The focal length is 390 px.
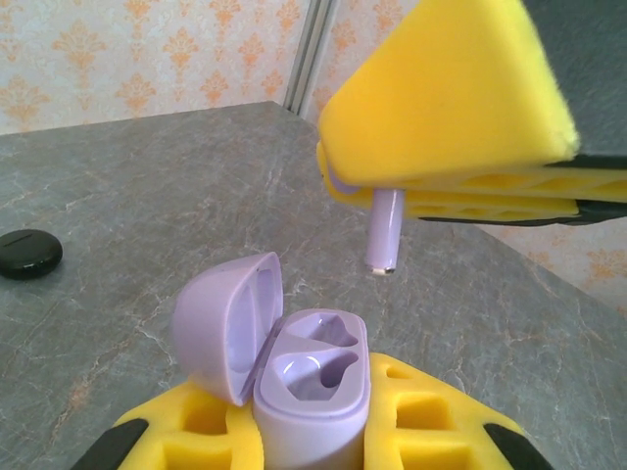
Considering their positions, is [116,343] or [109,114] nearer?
[116,343]

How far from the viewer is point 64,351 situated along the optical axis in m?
0.273

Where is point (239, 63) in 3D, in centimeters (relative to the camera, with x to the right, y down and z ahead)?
(-11.9, -29.8, 66.2)

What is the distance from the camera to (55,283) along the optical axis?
1.028ft

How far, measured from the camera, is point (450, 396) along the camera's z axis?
0.067m

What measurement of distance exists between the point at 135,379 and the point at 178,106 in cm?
47.2

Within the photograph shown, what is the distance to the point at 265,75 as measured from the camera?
727 mm

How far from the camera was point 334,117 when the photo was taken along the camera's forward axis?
0.072m

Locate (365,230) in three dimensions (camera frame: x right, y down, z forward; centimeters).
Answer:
(7.5, -0.7, 51.0)

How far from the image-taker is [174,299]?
33.6 cm

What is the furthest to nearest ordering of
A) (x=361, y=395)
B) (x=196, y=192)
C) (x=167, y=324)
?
(x=196, y=192) > (x=167, y=324) > (x=361, y=395)

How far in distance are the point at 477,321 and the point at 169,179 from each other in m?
0.398

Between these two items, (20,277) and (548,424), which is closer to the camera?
(20,277)

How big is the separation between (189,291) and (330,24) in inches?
30.12

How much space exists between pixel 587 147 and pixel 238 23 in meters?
0.666

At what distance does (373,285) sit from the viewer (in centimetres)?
42.9

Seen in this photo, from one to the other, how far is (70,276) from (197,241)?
12.0cm

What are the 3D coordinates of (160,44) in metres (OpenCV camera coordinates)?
(-0.208, -0.268, 0.535)

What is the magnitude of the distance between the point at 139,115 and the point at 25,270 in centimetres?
34.3

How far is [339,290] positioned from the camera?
407 mm

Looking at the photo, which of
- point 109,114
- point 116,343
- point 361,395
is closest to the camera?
point 361,395

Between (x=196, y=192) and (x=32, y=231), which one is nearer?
(x=32, y=231)

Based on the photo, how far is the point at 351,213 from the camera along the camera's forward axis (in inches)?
20.98
